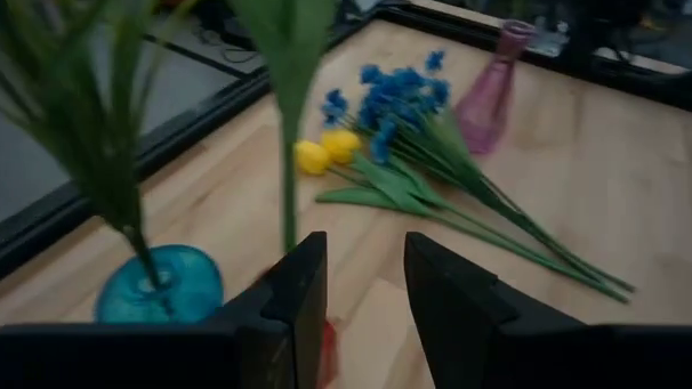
(1) If the image is split into two equal columns numbered 0 and 1 from the right, which holds the red vase near (482, 108), column 0 or column 1?
Solution: column 0
(2) In OpenGL-style texture coordinates with v = 0 at the bottom of the image, which has the smaller v, the red vase near (482, 108) or the blue vase near (187, 299)?
Solution: the blue vase
(3) Keeping the blue vase near (187, 299) visible while masking the red vase near (482, 108), from which side of the image should a card slide in: right or left?
Solution: right
